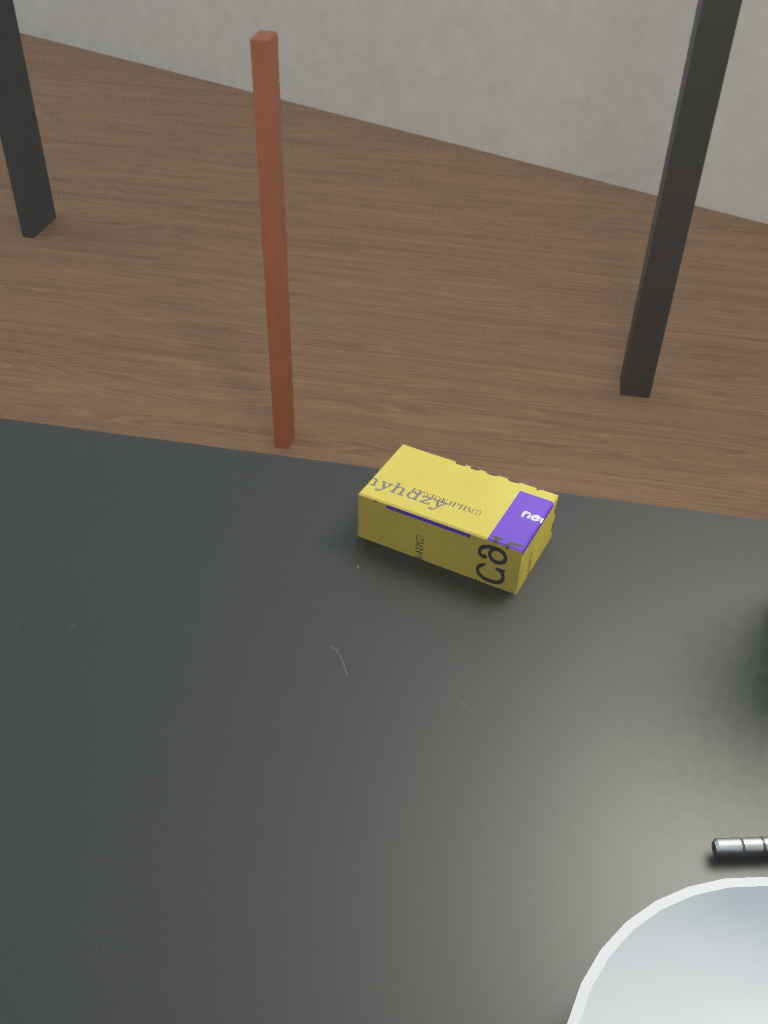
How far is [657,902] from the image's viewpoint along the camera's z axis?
0.987 feet

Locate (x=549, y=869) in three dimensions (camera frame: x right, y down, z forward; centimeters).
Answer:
(5.8, 12.5, 34.0)

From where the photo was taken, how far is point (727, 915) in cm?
30.6

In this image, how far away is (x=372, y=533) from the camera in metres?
0.47

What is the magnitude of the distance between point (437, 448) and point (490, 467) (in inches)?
5.01

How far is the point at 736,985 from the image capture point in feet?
0.99

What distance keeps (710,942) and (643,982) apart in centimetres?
2.7

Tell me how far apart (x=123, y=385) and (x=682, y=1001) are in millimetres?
2142

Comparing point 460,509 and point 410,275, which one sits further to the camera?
point 410,275

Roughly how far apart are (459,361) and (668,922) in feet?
7.05

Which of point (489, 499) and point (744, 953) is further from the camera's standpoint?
point (489, 499)

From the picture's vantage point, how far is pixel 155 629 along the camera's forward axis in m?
0.42

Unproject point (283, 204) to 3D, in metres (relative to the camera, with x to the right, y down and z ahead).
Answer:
(-0.184, -0.563, 1.781)

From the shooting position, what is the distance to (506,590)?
445mm

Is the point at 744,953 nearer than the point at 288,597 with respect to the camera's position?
Yes

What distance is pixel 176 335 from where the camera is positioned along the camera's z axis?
8.056 feet

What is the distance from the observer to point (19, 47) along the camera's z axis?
265.4 cm
